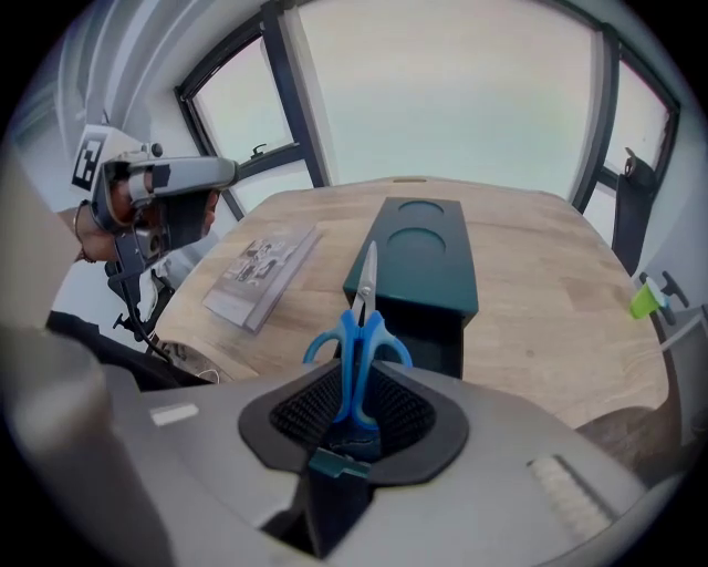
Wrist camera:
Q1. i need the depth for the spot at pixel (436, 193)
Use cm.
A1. 45.7

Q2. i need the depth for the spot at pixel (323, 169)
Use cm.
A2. 88.6

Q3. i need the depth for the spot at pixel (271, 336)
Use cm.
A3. 24.9

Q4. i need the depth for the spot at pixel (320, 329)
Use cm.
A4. 24.4

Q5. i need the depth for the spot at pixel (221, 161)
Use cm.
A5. 10.3

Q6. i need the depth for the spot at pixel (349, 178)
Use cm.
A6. 95.3

